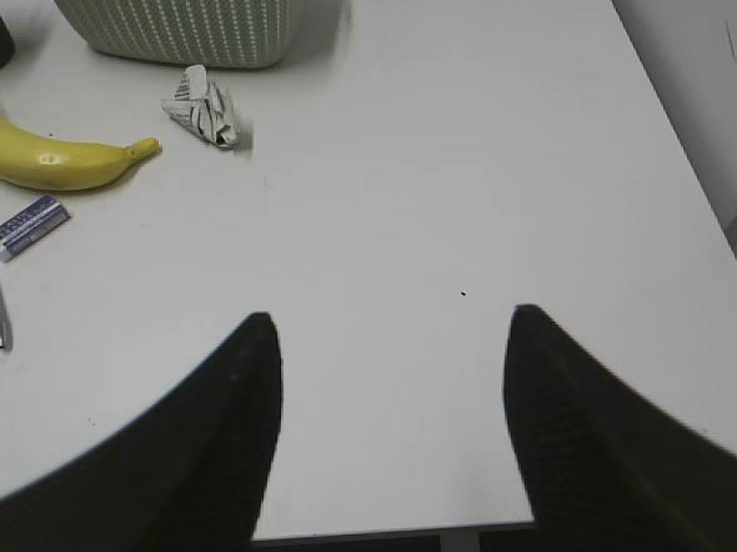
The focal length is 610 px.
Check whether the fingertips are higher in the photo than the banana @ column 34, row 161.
no
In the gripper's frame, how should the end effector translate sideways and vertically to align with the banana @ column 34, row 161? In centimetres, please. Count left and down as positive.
[22.9, 5.2]
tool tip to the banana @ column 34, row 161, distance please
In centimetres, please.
37.2
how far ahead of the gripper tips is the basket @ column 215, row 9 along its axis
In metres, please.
0.379
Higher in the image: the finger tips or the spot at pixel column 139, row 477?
the finger tips
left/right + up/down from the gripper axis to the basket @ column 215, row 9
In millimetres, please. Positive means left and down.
[125, -33]
